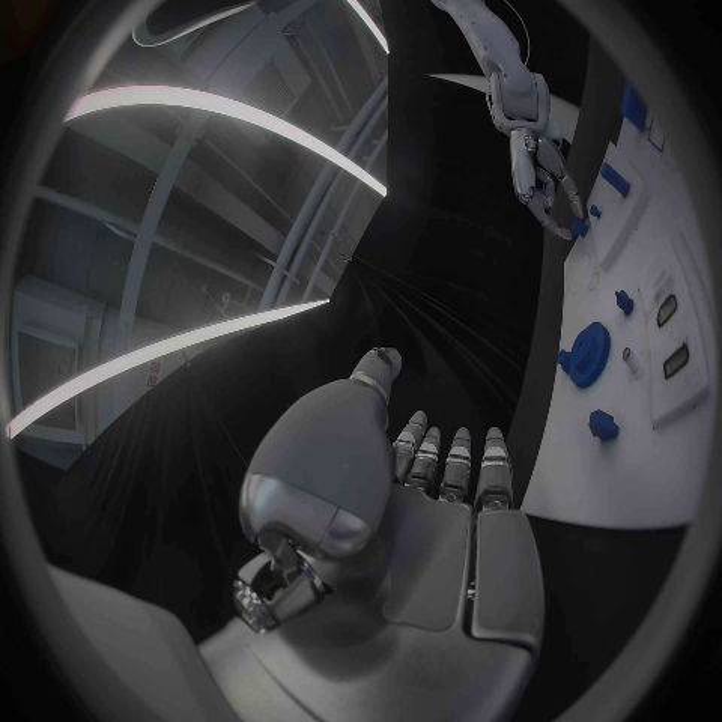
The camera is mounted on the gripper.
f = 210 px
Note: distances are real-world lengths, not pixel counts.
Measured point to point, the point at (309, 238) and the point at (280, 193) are 62 centimeters apart.
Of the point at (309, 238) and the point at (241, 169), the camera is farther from the point at (309, 238).
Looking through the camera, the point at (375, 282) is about 135 centimeters away.
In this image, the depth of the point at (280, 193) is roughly 218 centimeters.
